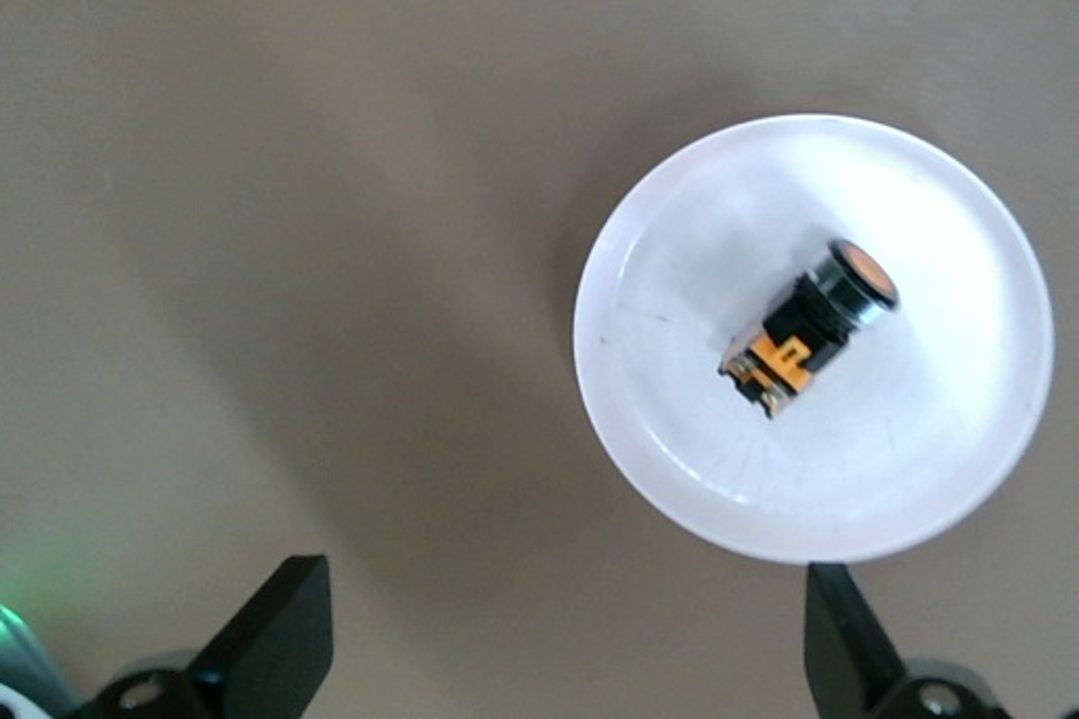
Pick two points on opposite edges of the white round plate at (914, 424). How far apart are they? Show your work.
Actual size: about 18.6 cm
Opposite edges: (575, 339), (1052, 339)
Size in pixels = 1052 - 575 = 477 px
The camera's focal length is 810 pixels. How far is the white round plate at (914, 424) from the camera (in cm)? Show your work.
Distance = focal length * actual size / size in pixels = 810 * 18.6 / 477 = 31.6 cm
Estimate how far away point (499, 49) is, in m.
0.333
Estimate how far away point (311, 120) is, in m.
0.356
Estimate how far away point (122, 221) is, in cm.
38.6
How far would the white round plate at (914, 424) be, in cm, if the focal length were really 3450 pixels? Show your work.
Distance = focal length * actual size / size in pixels = 3450 * 18.6 / 477 = 134.5 cm
